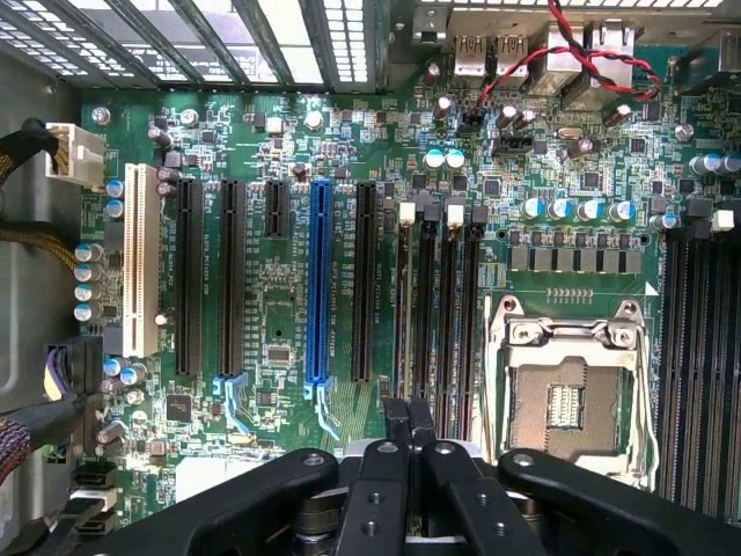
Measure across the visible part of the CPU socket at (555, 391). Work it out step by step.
Actual span ≈ 7.7 cm
Endpoints: (482, 389), (649, 394)
Span in pixels = √((649 - 482)² + (394 - 389)²) = 167 px
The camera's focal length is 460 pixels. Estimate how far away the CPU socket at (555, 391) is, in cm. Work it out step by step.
Distance from the camera = focal length × actual span / span in pixels = 460 × 7.7 / 167 = 21.2 cm
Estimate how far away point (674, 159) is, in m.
0.208
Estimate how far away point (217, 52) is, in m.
0.177
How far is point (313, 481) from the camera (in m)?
0.097
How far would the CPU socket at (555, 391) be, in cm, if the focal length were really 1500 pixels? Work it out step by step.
Distance from the camera = focal length × actual span / span in pixels = 1500 × 7.7 / 167 = 69.2 cm
